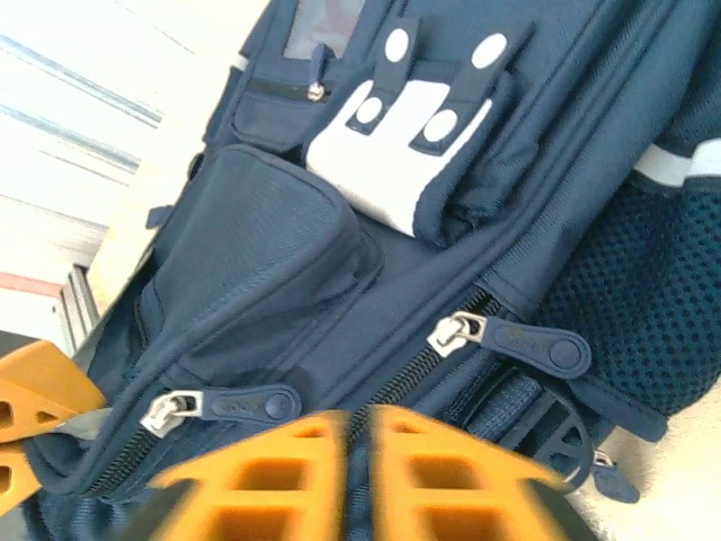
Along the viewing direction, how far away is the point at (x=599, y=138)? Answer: Roughly 5.4 in
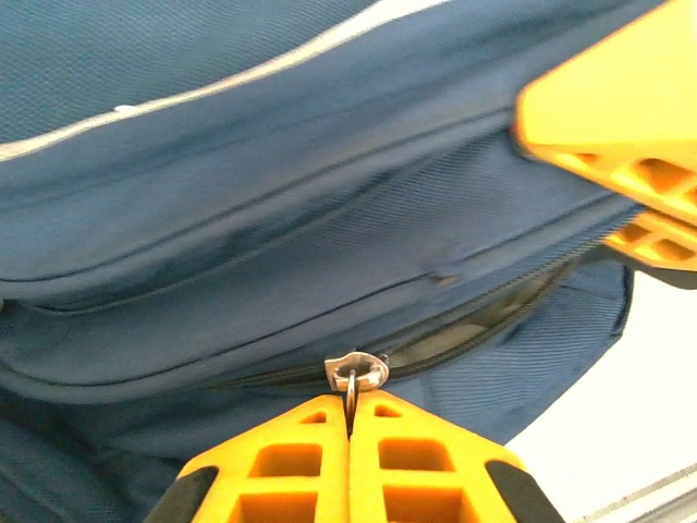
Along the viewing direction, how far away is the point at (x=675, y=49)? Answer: Roughly 3.2 in
